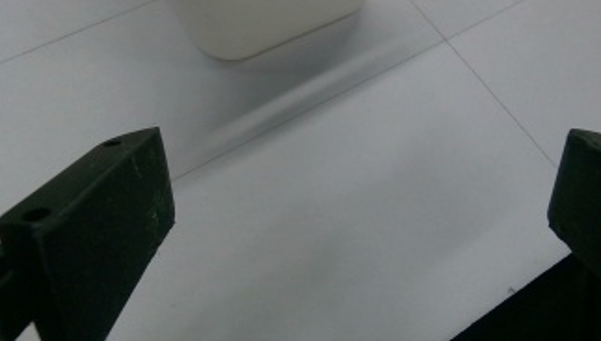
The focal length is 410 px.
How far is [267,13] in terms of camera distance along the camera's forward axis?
16.7 cm

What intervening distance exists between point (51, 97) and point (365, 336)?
167 millimetres

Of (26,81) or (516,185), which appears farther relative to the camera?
(26,81)

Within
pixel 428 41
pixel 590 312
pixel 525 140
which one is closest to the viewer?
pixel 590 312

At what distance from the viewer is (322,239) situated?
0.156 m

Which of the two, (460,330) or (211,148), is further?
(211,148)

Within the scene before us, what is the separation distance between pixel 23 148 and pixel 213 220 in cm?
8.8

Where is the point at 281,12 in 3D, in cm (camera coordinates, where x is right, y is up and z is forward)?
(-0.7, 6.5, 17.0)

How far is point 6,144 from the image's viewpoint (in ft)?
0.589

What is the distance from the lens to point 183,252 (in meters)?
0.157

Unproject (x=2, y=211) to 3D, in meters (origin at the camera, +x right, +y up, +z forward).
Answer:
(-0.116, -0.016, 0.167)

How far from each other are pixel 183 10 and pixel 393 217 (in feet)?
0.384

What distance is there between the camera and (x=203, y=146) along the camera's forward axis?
17.5 centimetres

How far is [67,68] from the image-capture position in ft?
0.637

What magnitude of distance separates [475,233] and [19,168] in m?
0.186

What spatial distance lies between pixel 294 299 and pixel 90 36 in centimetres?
15.6

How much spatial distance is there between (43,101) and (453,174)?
0.180 metres

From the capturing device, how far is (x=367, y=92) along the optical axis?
0.181 metres

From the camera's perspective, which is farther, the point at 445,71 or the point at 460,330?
the point at 445,71

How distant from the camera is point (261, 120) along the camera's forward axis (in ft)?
0.585

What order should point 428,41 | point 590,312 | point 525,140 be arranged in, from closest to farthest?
1. point 590,312
2. point 525,140
3. point 428,41

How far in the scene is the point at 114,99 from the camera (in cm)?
18.6

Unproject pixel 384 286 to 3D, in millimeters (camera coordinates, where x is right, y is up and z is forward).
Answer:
(31, -43, 148)
